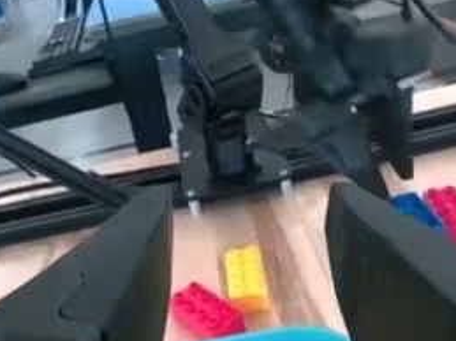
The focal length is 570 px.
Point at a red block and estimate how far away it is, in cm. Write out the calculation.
Position in the image: (206, 313)
Endpoints: (194, 332), (220, 297)
Apparent size = √((220 - 194)² + (332 - 297)²) = 44 px
Actual size ≈ 3.5 cm
Distance = focal length × actual size / apparent size = 570 × 3.5 / 44 = 45.3 cm
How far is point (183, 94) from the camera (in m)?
0.65
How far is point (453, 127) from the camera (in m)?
0.67
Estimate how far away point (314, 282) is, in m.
0.50
